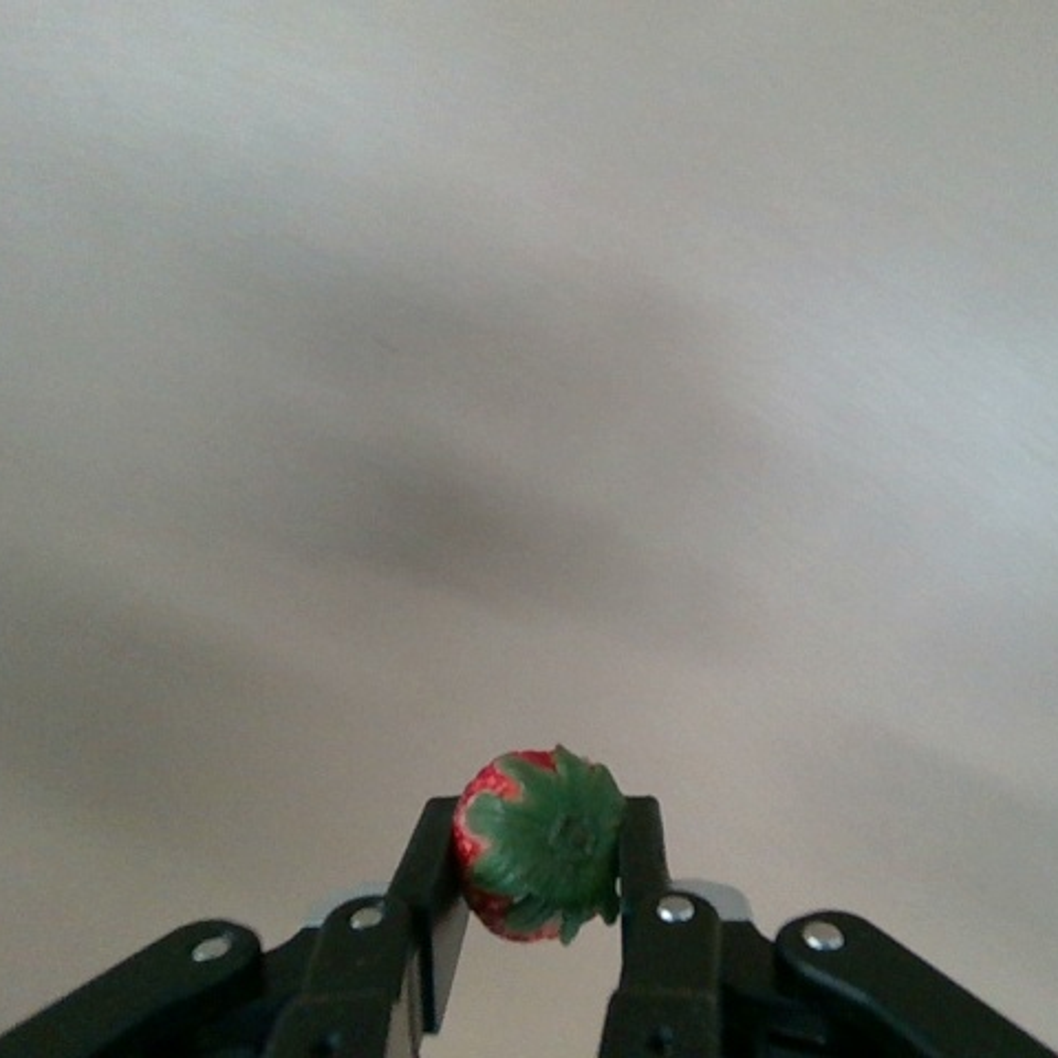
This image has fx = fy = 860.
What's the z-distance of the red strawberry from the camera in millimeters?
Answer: The range from the camera to the red strawberry is 143 mm.
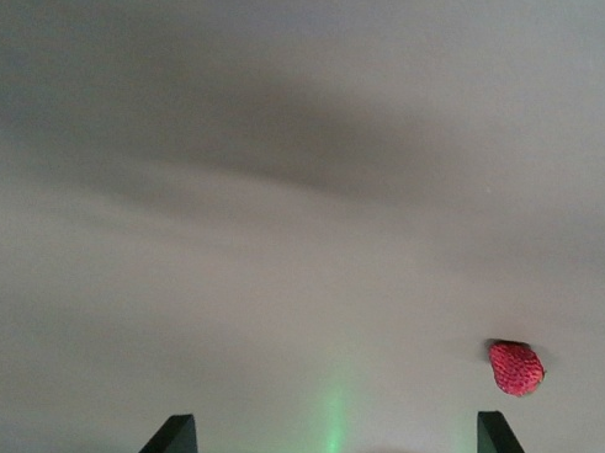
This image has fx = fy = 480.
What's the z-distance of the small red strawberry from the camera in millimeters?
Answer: The range from the camera to the small red strawberry is 298 mm.
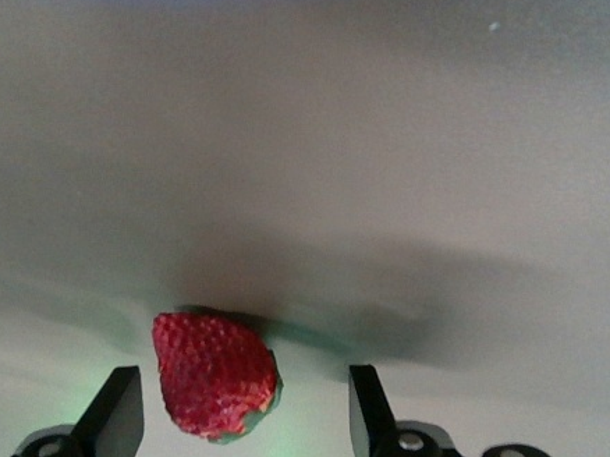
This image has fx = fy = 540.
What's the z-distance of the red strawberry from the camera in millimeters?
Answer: The range from the camera to the red strawberry is 135 mm.
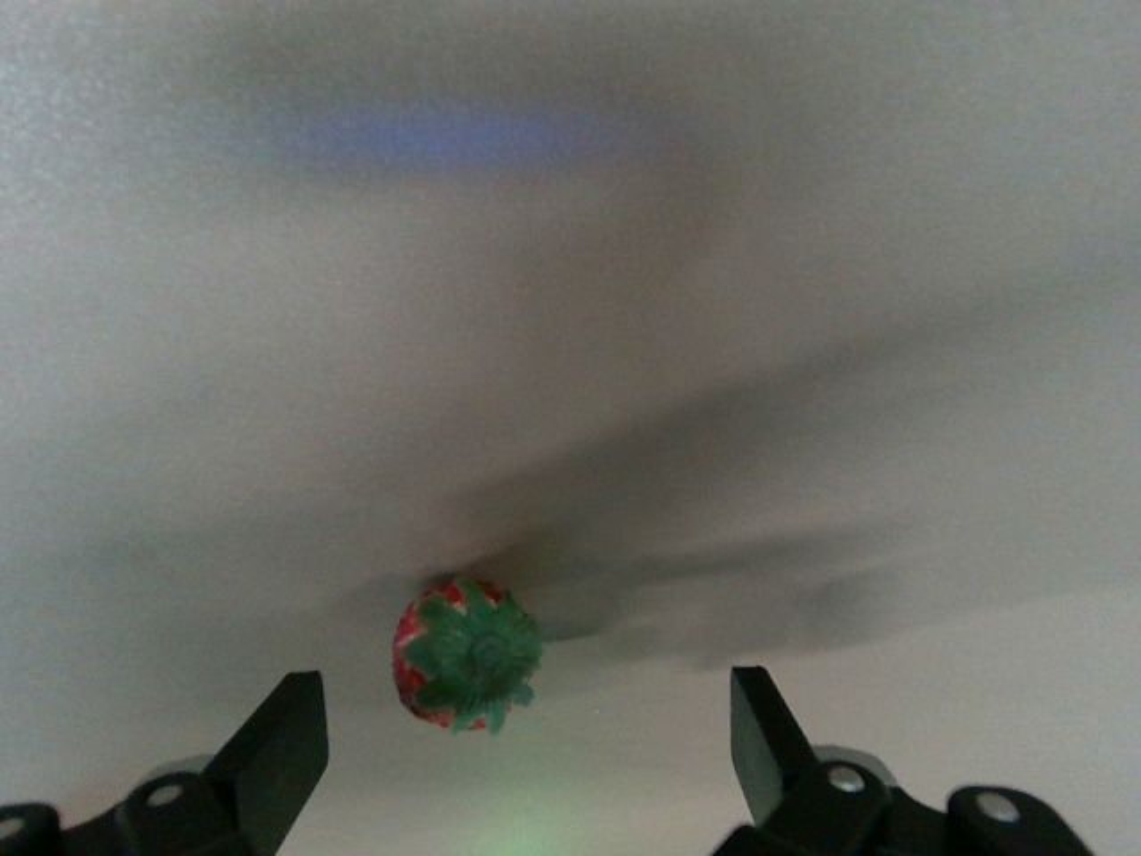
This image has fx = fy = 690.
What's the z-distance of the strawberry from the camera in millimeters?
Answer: The range from the camera to the strawberry is 148 mm.
